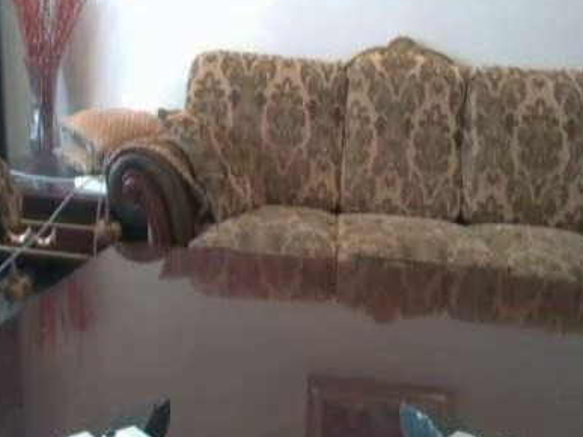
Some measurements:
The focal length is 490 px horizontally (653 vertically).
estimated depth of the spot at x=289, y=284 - 1.18m.
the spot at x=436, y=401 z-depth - 0.73m.
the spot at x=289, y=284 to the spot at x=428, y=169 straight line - 1.28m.
